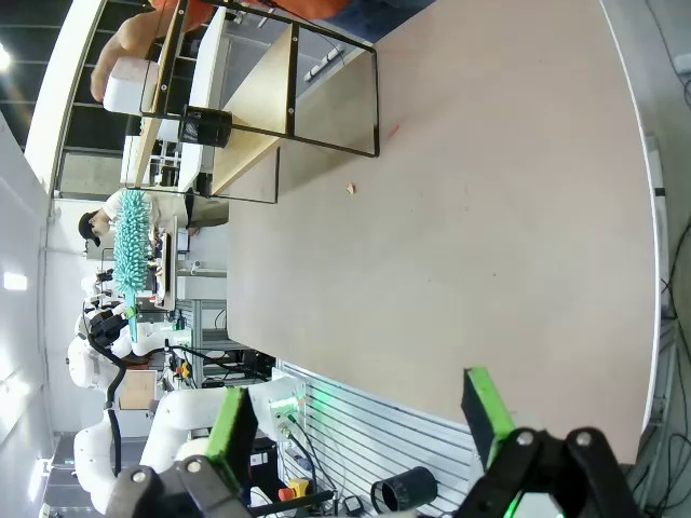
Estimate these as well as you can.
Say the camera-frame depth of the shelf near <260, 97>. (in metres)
0.596 m
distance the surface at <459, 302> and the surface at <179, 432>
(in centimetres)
79.3 cm
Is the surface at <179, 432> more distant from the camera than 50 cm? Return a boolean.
True
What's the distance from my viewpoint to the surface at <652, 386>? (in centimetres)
25.5 cm
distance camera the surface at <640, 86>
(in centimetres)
91.3 cm
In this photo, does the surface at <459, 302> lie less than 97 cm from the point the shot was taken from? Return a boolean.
True
